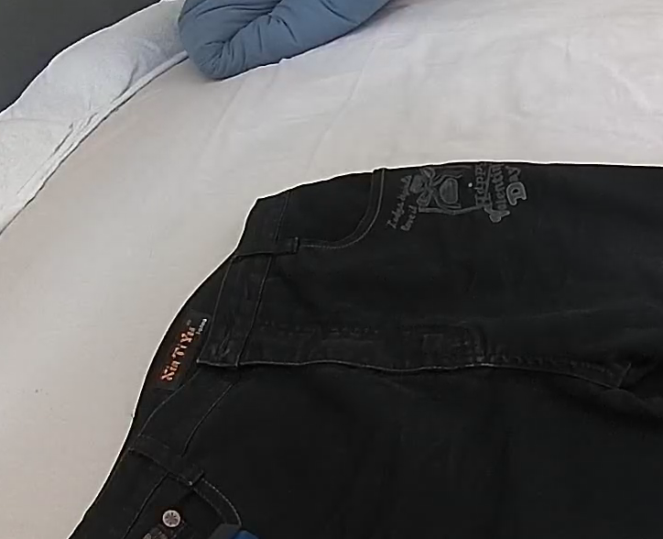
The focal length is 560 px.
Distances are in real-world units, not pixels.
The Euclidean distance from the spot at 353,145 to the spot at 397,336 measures 303 mm.
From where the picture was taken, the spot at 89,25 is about 1463 mm away.
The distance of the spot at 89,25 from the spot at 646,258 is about 1670 mm.
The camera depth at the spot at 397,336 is 332 mm.
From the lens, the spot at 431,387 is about 295 mm away.
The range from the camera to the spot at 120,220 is 632 mm.
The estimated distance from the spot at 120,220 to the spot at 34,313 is 147 mm.
